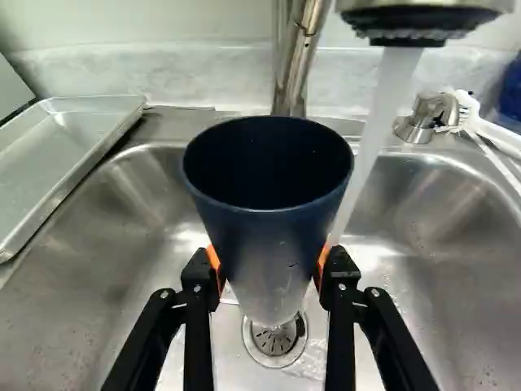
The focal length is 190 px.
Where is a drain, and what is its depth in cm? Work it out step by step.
Position in the image: (273, 346)
Opposite edges: (244, 343), (306, 339)
Apparent span = √((306 - 244)² + (343 - 339)²) = 62 px
True span ≈ 10.3 cm
Distance from the camera = focal length × true span / apparent span = 190 × 10.3 / 62 = 31.6 cm
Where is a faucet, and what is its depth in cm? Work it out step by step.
Position in the image: (417, 128)
Opposite edges: (426, 93), (426, 142)
Apparent span = 142 - 93 = 49 px
True span ≈ 6.9 cm
Distance from the camera = focal length × true span / apparent span = 190 × 6.9 / 49 = 26.8 cm
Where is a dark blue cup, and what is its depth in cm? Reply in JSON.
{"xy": [266, 178], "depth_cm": 14.8}
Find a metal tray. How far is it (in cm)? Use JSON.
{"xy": [53, 142], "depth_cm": 30.6}
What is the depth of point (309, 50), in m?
0.186
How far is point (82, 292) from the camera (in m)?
0.254
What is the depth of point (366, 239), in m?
0.393
